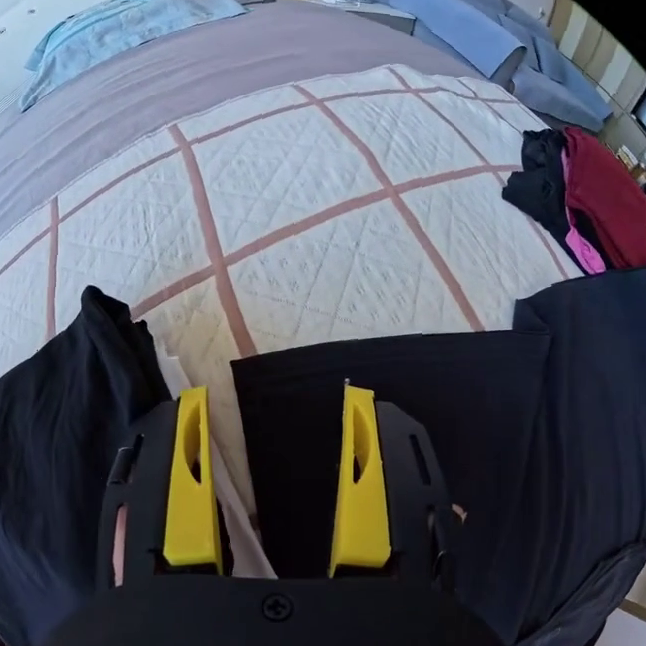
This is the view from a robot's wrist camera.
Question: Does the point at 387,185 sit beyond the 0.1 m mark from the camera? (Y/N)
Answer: Y.

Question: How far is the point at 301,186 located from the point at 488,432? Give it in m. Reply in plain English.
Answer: The distance of the point at 301,186 from the point at 488,432 is about 0.284 m.

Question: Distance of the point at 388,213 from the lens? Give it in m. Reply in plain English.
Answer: The z-distance from the camera to the point at 388,213 is 0.280 m.

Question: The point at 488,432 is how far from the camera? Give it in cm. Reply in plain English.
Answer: In this image, the depth of the point at 488,432 is roughly 20.5 cm.

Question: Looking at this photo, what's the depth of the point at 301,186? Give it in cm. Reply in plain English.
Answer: From where the picture was taken, the point at 301,186 is about 28.0 cm away.

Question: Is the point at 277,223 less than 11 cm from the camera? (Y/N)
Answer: N.

